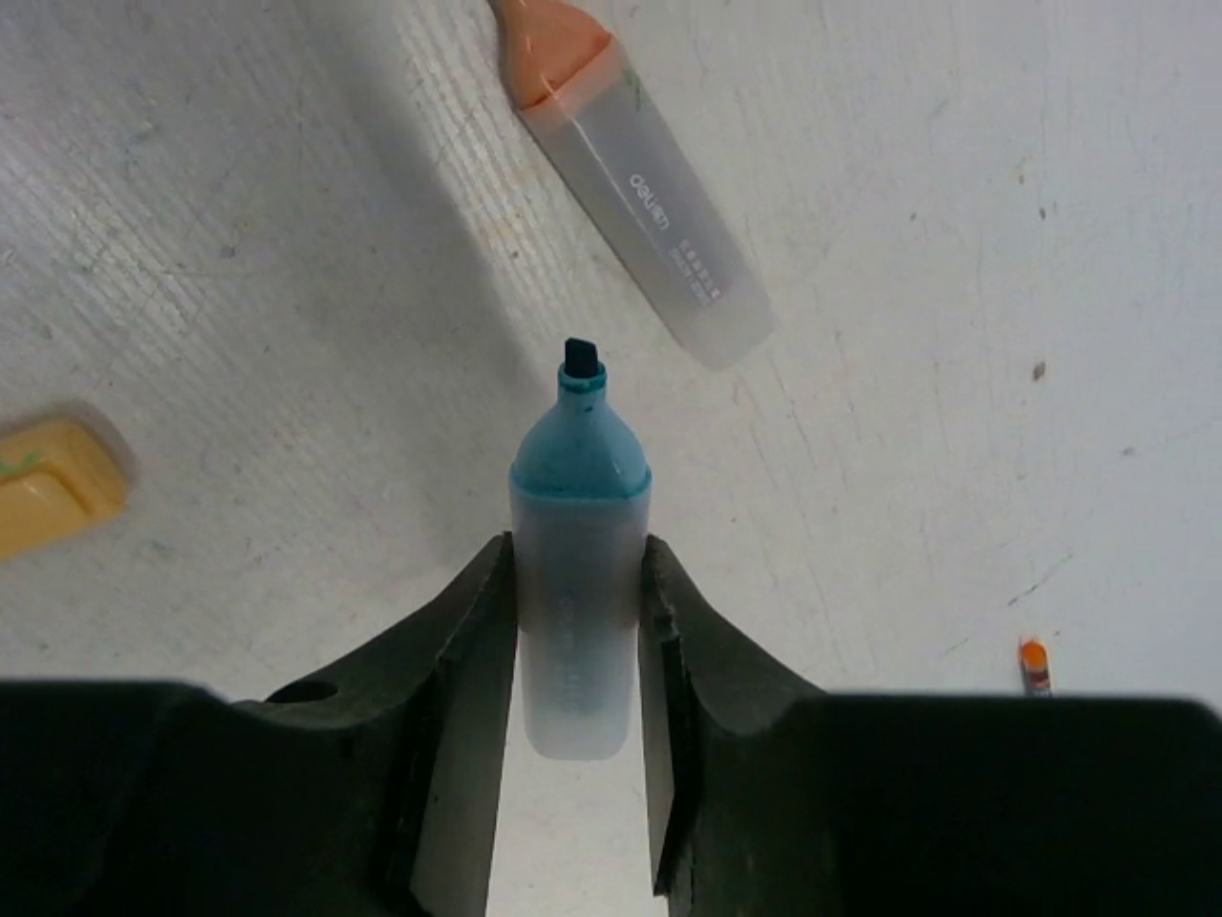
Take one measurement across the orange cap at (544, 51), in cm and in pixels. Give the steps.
True span ≈ 1.9 cm
Edge pixels: (506, 55), (605, 47)
Span in the image = √((605 − 506)² + (55 − 47)²) = 99 px
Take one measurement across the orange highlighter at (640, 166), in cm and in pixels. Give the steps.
True span ≈ 2.3 cm
Edge pixels: (581, 201), (677, 145)
Span in the image = √((677 − 581)² + (201 − 145)²) = 111 px
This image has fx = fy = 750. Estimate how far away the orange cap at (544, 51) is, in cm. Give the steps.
Distance = focal length × true span / span in the image = 750 × 1.9 / 99 = 14.4 cm
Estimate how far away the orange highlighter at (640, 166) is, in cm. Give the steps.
Distance = focal length × true span / span in the image = 750 × 2.3 / 111 = 15.5 cm
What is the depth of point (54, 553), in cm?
17.0
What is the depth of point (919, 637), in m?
0.304
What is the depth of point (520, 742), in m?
0.256
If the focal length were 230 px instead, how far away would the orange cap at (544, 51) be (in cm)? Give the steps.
Distance = focal length × true span / span in the image = 230 × 1.9 / 99 = 4.4 cm
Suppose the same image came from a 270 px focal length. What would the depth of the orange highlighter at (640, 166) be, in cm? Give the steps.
Distance = focal length × true span / span in the image = 270 × 2.3 / 111 = 5.6 cm
